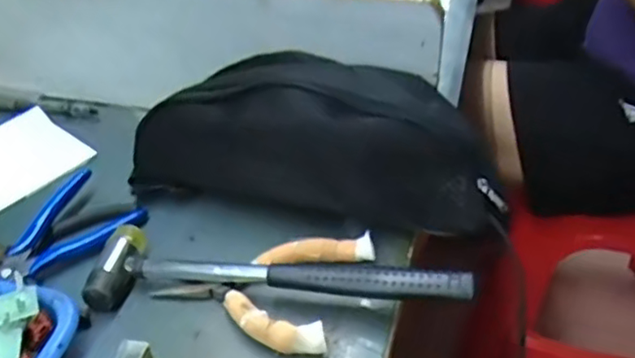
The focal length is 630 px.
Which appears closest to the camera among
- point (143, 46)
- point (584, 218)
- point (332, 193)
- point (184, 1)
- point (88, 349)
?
point (88, 349)

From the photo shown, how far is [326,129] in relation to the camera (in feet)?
1.404

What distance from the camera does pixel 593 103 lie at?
32.03 inches

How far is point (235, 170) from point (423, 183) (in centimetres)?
13.3

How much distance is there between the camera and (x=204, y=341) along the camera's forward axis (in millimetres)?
395

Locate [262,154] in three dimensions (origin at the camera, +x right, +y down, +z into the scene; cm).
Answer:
(-3.8, -1.7, 43.8)

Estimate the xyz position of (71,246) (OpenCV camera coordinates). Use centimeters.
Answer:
(-17.7, 4.8, 45.2)

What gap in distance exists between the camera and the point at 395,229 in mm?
447

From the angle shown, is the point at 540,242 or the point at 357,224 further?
the point at 540,242

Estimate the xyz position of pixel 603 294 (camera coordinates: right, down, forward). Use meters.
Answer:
(0.609, 0.245, 1.355)

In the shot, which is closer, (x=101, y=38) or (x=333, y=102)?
(x=333, y=102)

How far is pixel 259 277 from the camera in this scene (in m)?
0.409

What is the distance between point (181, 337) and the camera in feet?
1.306

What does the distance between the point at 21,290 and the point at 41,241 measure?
8.5 cm

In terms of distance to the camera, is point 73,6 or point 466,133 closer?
point 466,133

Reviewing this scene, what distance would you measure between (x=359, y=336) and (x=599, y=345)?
1.210 metres

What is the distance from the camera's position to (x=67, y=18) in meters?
0.578

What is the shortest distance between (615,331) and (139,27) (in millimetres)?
1244

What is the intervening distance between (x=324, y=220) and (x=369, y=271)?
0.082m

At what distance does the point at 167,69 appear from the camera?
588 mm

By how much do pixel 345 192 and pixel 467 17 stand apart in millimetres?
407

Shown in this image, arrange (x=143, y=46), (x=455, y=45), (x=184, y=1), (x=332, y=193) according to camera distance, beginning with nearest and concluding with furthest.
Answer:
(x=332, y=193) → (x=184, y=1) → (x=143, y=46) → (x=455, y=45)

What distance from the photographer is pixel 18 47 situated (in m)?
0.614
